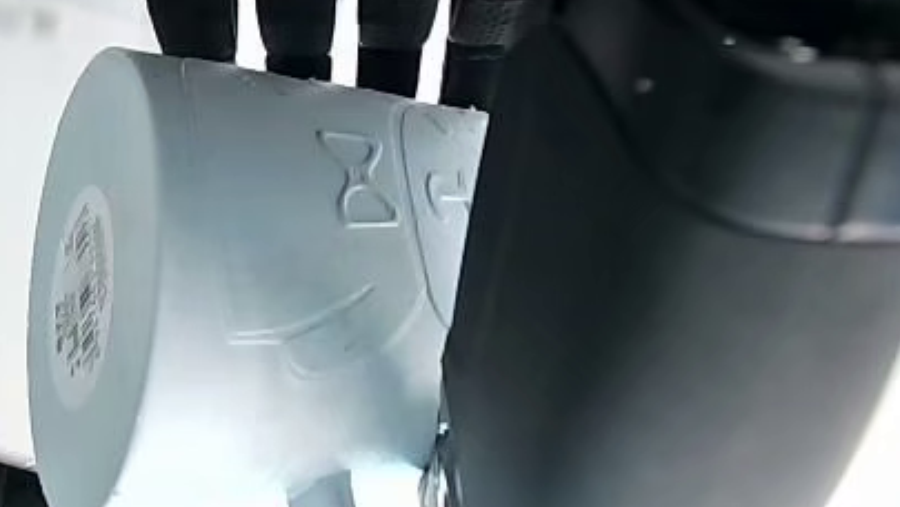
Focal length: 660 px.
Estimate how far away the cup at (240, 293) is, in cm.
9.6
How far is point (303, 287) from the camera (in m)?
0.091
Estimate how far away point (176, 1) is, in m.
0.126
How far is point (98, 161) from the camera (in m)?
0.103
